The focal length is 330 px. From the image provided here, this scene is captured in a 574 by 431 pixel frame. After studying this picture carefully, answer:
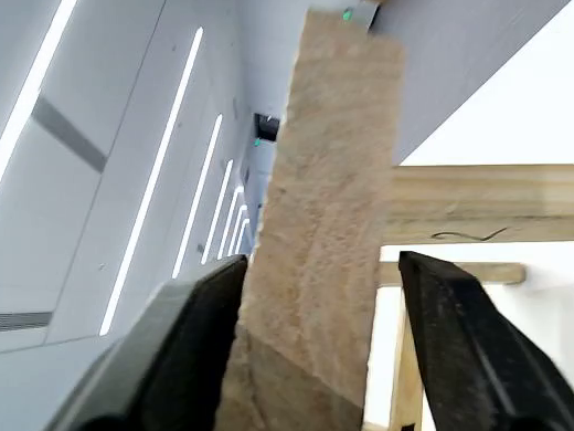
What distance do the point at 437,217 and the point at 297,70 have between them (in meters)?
0.07

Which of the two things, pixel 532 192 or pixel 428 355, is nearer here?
pixel 428 355

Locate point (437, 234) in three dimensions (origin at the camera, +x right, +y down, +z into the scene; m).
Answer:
(0.063, 0.008, 0.136)

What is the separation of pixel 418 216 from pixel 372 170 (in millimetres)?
42

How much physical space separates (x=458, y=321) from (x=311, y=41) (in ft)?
0.27

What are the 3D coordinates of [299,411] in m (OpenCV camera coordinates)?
(0.002, 0.037, 0.060)

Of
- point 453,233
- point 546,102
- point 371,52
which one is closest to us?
point 371,52

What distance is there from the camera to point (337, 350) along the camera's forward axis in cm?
6.5

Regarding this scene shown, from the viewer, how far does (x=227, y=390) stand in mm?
62

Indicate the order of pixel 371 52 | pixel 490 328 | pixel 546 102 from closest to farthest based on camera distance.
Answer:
1. pixel 490 328
2. pixel 371 52
3. pixel 546 102

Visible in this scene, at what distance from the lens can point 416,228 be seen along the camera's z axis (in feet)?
0.42

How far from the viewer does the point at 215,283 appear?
0.07 meters

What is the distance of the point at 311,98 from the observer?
0.295ft

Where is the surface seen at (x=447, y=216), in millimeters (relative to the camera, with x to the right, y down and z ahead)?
(56, 0, 113)

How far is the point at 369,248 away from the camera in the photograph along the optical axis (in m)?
0.07

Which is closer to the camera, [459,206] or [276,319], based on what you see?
[276,319]

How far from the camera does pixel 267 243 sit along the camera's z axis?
0.07 m

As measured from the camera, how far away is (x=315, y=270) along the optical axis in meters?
0.07

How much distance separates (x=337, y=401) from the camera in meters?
0.06

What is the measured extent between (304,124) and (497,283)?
0.866ft

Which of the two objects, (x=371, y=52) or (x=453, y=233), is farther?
(x=453, y=233)

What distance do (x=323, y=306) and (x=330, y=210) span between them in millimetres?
23

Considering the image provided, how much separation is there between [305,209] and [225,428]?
47 millimetres
